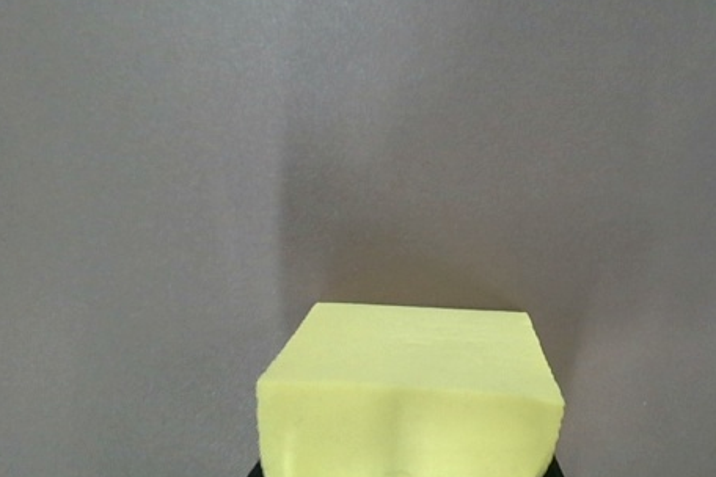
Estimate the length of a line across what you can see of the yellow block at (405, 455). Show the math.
Physical size ≈ 5.7 cm
Endpoints: (261, 455), (551, 455)
Apparent size = 551 - 261 = 290 px
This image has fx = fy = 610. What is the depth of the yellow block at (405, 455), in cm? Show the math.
Distance from the camera = focal length * physical size / apparent size = 610 * 5.7 / 290 = 12.0 cm
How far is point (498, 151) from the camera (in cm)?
17.6
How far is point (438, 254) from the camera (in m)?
0.181
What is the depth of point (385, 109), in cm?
17.4
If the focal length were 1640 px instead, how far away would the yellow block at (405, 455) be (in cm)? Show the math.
Distance from the camera = focal length * physical size / apparent size = 1640 * 5.7 / 290 = 32.2 cm
